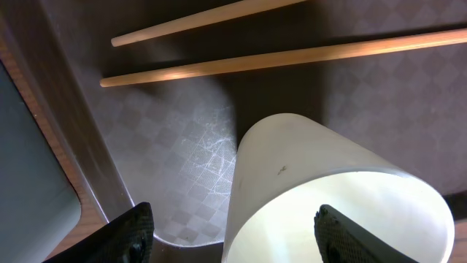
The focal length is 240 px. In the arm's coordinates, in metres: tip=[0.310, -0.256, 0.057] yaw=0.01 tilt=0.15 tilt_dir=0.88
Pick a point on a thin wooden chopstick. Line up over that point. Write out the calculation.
Thin wooden chopstick: at (454, 36)
Where the gripper would land: (225, 151)
Error right in the image ~ 0.131 m
Error up in the image ~ 0.071 m
Image right, in the arm's axes = (cos(yaw), sin(yaw)) = (cos(0.01), sin(0.01)) = (1.000, 0.010)
Image up, in the arm's axes = (-sin(yaw), cos(yaw)) = (-0.010, 1.000)
Move = error right * image right + error up * image up = 0.131 * (1.000, 0.010) + 0.071 * (-0.010, 1.000) = (0.130, 0.072) m
New position = tip + move = (0.310, -0.256) + (0.130, 0.072) = (0.440, -0.184) m
Distance to move = sqrt(0.130**2 + 0.072**2) = 0.149 m
Lined up before the move (within 0.02 m)? 0.149 >= 0.02, so no
